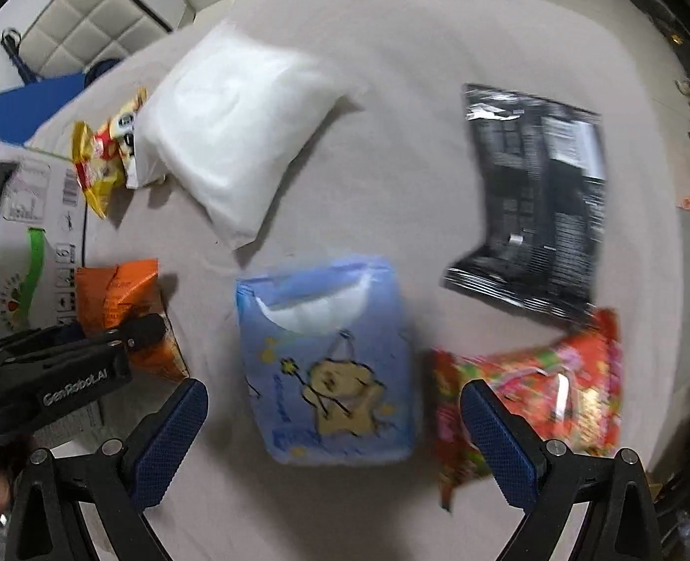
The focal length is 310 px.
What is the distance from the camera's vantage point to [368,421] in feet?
0.402

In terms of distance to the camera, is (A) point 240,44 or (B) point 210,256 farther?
(B) point 210,256

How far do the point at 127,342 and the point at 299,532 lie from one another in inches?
6.52

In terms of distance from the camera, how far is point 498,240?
127mm

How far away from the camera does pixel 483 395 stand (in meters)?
0.093

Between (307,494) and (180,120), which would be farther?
(307,494)

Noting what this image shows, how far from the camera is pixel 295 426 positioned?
125 millimetres

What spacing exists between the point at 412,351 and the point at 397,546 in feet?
0.463

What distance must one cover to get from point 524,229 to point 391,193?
0.065 metres

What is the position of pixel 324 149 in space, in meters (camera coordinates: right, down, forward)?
(-0.010, -0.065, 0.142)

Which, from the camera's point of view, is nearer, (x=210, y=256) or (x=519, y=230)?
(x=519, y=230)

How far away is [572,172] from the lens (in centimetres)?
11.4

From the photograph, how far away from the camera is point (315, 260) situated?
14.5 cm

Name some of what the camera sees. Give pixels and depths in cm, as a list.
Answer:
- black packet [538,195]: 11.9 cm
- red flowery packet [548,397]: 10.9 cm
- cartoon star [330,368]: 12.3 cm

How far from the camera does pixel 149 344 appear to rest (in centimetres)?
14.6

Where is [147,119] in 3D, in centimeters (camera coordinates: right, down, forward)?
(-9.7, -8.2, 11.3)

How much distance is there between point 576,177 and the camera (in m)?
0.113

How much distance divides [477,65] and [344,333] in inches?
6.34
